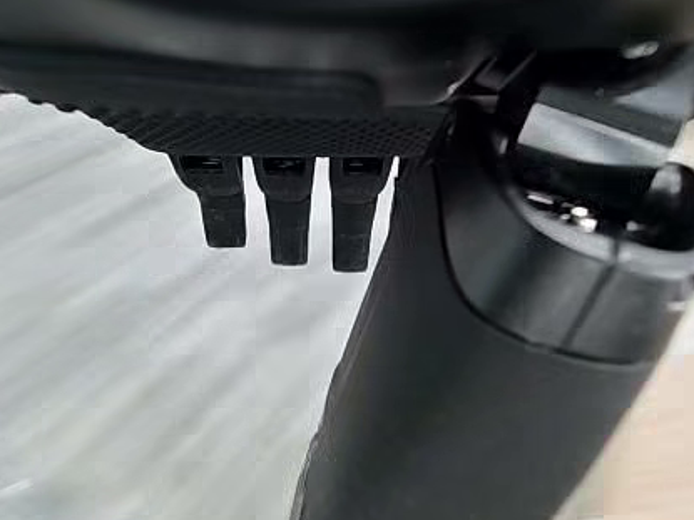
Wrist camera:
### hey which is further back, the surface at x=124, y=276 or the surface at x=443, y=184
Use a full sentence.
Between the surface at x=124, y=276 and the surface at x=443, y=184, the object deeper in the scene is the surface at x=124, y=276.

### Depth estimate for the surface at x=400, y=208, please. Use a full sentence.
The surface at x=400, y=208 lies at roughly 7.7 cm from the camera.

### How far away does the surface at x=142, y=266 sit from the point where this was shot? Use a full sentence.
The surface at x=142, y=266 lies at roughly 57.4 cm from the camera.

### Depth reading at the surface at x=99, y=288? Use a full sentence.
The estimated depth of the surface at x=99, y=288 from the camera is 54.1 cm.

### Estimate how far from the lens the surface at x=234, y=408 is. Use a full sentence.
The z-distance from the camera to the surface at x=234, y=408 is 55.7 cm.

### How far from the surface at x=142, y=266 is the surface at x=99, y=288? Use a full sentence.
In the real scene, the surface at x=99, y=288 and the surface at x=142, y=266 are separated by 5.2 cm, point to point.

